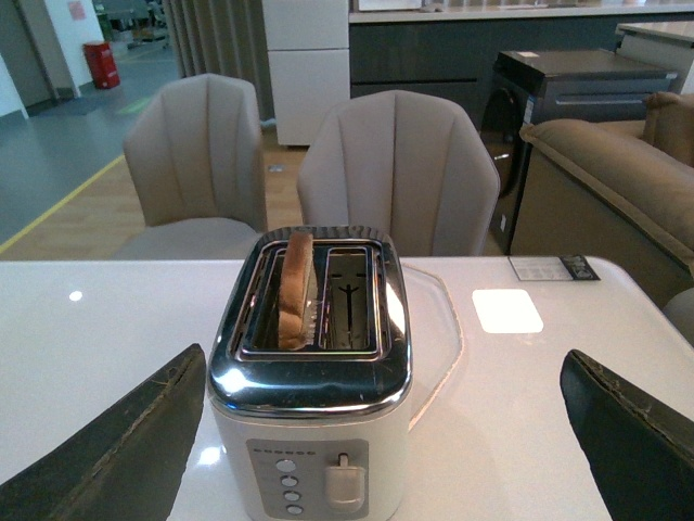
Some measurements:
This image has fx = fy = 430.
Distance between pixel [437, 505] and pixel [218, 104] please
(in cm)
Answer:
130.5 centimeters.
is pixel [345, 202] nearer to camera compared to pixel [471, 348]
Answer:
No.
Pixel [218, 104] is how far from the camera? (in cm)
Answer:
136.5 centimeters.
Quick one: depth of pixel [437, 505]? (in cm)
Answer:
40.9 centimeters.
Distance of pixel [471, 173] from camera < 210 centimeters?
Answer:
Yes.
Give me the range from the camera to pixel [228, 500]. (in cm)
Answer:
41.1 centimeters.
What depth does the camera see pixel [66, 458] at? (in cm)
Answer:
6.5 centimeters.
